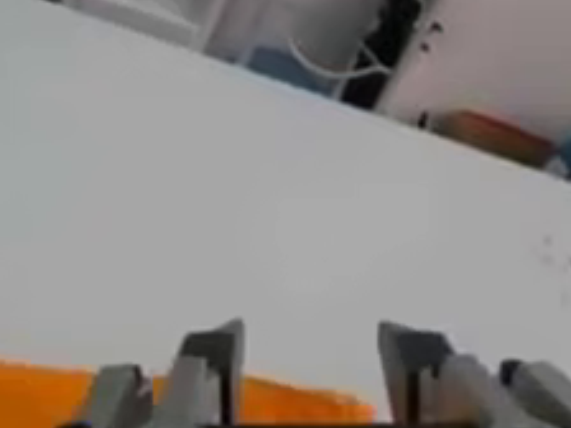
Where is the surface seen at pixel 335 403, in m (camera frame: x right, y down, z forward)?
(0.021, 0.081, 0.367)

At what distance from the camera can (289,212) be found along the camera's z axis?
0.52 m

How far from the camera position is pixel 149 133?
20.17 inches

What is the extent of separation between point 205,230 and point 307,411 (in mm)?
134

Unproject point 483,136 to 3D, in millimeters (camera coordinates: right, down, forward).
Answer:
(551, -219, 2330)

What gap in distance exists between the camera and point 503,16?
217.3 cm

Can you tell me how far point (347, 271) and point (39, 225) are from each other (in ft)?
0.59

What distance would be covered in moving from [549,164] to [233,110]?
187.9cm

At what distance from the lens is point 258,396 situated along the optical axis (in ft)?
1.17

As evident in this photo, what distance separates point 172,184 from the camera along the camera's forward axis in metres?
0.48

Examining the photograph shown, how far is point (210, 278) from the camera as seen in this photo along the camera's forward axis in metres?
0.43

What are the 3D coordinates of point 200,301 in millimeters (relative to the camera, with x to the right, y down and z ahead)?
(-41, 42, 410)

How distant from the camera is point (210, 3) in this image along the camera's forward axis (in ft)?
5.27

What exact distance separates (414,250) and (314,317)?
0.13m

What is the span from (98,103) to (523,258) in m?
0.32

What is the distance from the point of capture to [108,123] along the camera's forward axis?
1.651 feet

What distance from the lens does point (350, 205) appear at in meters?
0.56
